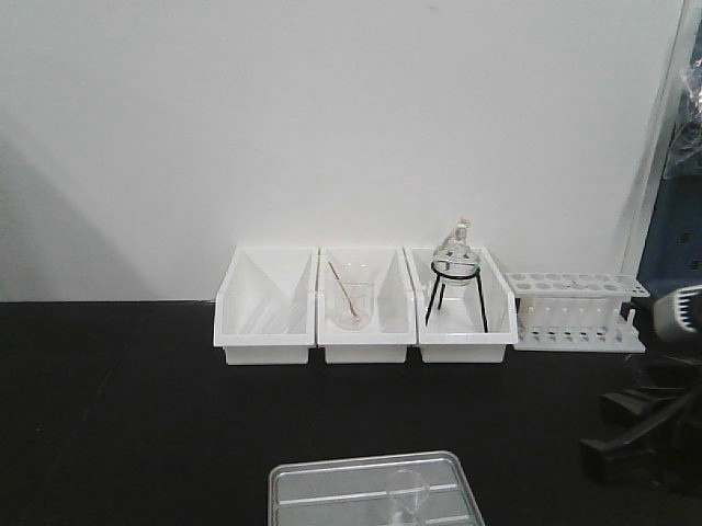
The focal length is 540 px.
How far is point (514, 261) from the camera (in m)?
1.036
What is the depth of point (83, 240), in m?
1.009
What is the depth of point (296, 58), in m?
0.881
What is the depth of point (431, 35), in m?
0.871
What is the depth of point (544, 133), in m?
0.941
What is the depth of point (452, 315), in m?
1.004
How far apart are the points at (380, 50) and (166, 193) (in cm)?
44.7
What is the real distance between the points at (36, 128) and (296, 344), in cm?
58.0
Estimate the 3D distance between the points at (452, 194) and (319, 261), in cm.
26.9
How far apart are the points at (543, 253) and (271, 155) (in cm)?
54.3
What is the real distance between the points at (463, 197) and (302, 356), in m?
0.406
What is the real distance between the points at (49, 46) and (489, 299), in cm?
83.0
